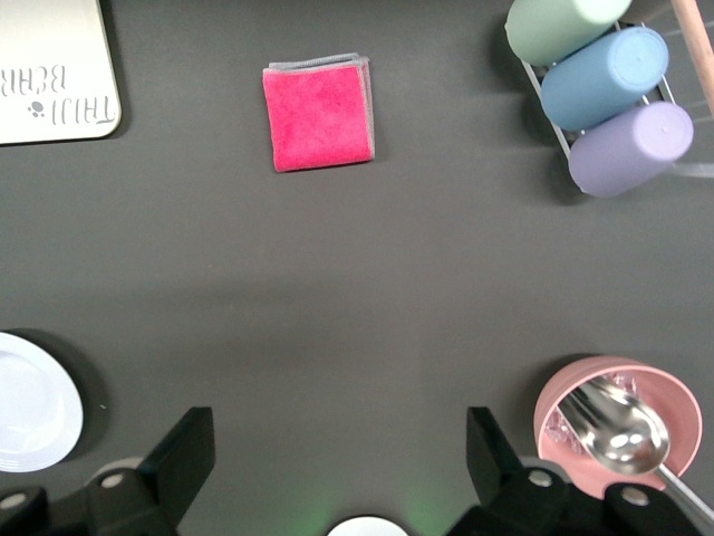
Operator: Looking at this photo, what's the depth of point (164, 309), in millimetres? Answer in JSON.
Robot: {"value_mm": 589}
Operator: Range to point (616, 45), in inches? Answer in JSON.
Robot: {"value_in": 14}
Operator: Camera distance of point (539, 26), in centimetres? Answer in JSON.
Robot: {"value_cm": 39}
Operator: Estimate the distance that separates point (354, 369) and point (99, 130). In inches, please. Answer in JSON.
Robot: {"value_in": 18}
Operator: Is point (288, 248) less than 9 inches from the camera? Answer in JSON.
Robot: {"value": false}
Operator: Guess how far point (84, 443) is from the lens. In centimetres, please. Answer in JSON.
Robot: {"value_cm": 65}
